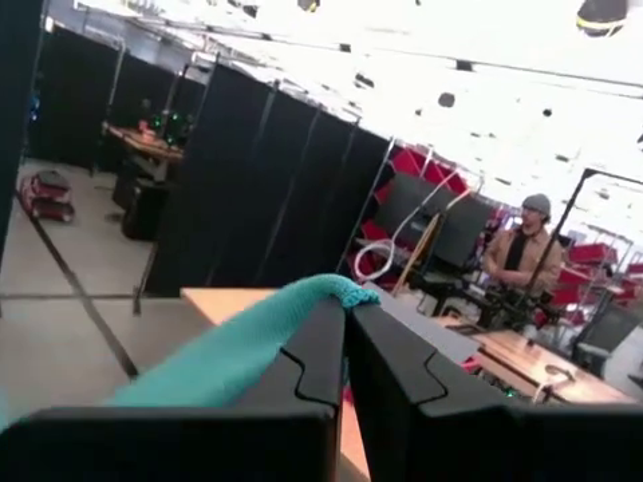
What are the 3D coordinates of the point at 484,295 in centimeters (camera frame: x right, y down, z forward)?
(96.7, 32.3, 262.1)

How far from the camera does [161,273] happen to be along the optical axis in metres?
3.347

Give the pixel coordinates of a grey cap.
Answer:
(537, 204)

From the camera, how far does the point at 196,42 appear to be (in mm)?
5000

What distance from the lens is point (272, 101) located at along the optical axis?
3398 mm

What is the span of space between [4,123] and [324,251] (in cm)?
272.5

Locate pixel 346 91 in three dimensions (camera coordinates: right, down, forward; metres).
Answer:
(0.256, -1.564, 4.575)

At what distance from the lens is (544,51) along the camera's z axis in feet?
10.651

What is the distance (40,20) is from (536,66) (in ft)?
10.906

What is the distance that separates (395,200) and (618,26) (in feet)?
5.739

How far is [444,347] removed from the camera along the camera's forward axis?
1515 mm

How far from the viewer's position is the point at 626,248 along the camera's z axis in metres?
3.001

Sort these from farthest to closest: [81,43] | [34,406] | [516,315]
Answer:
[81,43]
[516,315]
[34,406]

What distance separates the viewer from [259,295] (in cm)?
204.2

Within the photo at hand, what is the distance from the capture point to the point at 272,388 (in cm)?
6.1

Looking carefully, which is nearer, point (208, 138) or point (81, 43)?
point (208, 138)

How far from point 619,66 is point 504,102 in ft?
3.246

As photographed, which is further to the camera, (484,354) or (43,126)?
(43,126)
